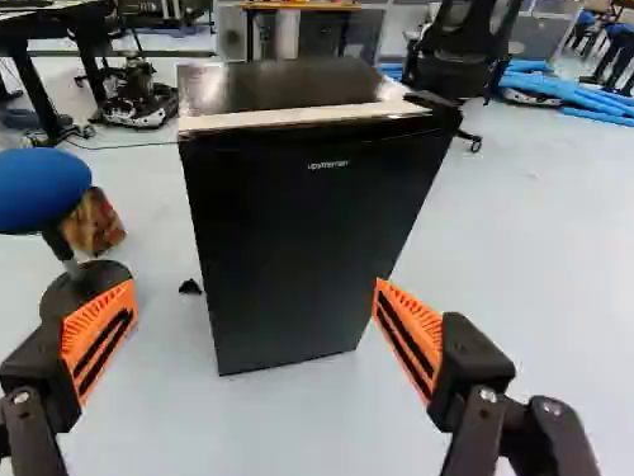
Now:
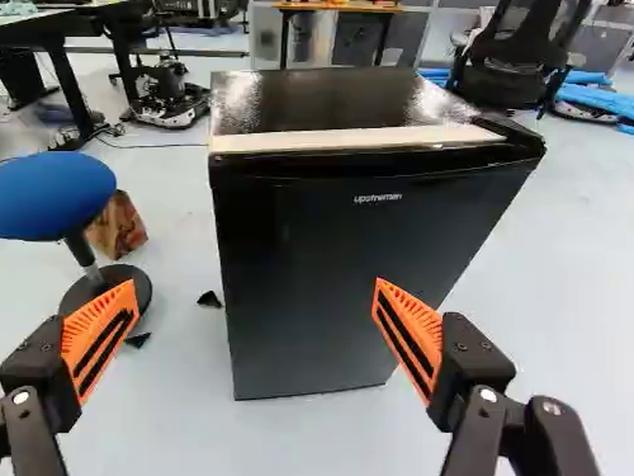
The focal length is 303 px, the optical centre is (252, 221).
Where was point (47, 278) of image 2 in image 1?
[25, 280]
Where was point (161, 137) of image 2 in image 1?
[132, 137]
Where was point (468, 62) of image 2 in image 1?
[420, 55]
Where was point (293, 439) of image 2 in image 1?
[276, 405]
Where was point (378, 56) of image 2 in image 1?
[340, 52]
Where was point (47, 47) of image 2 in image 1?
[10, 51]
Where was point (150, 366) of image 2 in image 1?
[138, 353]
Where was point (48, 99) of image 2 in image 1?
[12, 104]
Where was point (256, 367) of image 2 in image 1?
[237, 339]
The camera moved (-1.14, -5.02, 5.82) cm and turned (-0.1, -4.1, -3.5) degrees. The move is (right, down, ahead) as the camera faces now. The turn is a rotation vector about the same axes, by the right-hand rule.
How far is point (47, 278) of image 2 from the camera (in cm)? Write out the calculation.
In image 1: (25, 280)
Lens distortion: small
Corrected for the turn = (25, 280) rotated by (0.1, 4.1, 3.5) degrees = (54, 264)
Disparity in y = 264 - 278 = -14 px
Pixels from centre = 264 - 221 = 43 px
Depth = (focal length · move down - pixels from centre · move ahead) / disparity = (303 · (-5.02) - 43 · 5.82) / (-14) = (-1521.06 - 250.26) / (-14) = -1771.32 / (-14) = 126.5 cm
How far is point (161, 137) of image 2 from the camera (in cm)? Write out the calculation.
In image 1: (132, 137)
Lens distortion: small
Corrected for the turn = (132, 137) rotated by (0.1, 4.1, 3.5) degrees = (162, 132)
Disparity in y = 132 - 137 = -5 px, too small to triangulate
Estimated depth ≈ 220.6 cm
